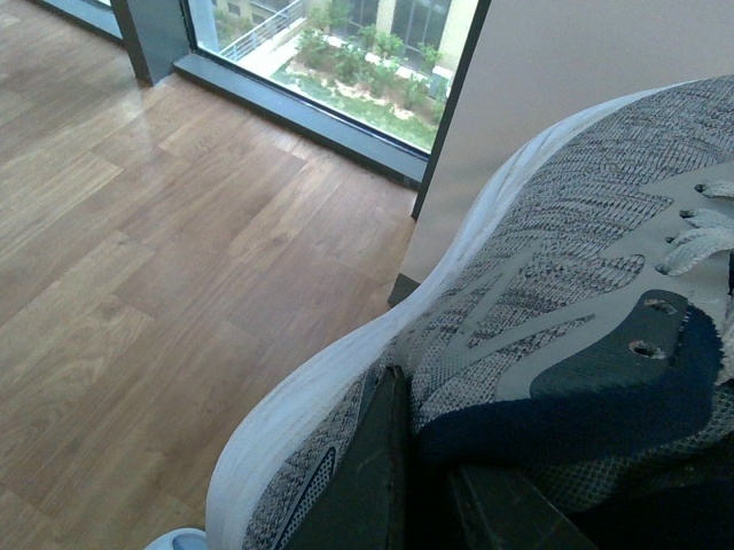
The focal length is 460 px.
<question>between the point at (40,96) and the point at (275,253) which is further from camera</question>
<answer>The point at (40,96) is more distant.</answer>
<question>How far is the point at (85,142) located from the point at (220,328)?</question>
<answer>68.1 cm</answer>
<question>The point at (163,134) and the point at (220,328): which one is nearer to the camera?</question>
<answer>The point at (220,328) is in front.</answer>
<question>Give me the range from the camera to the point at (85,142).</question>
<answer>118.2 cm.</answer>
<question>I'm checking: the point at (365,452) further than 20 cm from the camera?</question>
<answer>No.</answer>
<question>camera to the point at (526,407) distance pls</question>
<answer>Maybe 6.8 cm.</answer>
